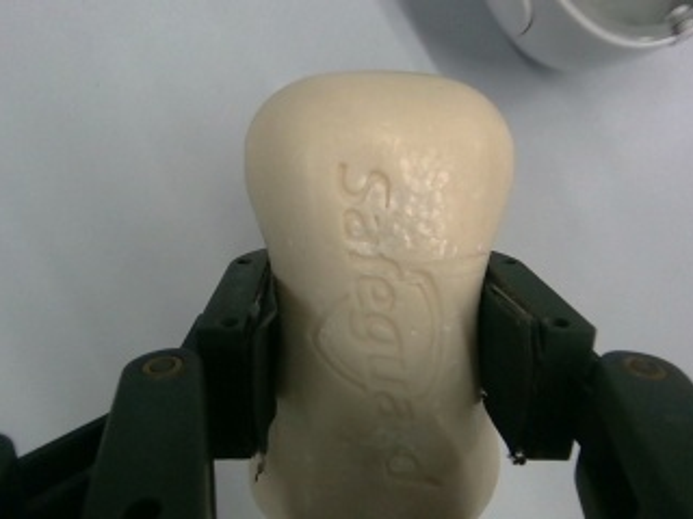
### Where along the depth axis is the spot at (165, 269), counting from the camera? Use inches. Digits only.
6.9

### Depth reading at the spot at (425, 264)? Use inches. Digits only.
3.0

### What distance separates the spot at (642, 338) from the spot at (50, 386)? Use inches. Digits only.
9.1

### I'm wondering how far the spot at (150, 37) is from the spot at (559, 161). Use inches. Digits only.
6.5

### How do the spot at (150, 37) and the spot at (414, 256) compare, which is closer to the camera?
spot at (414, 256)

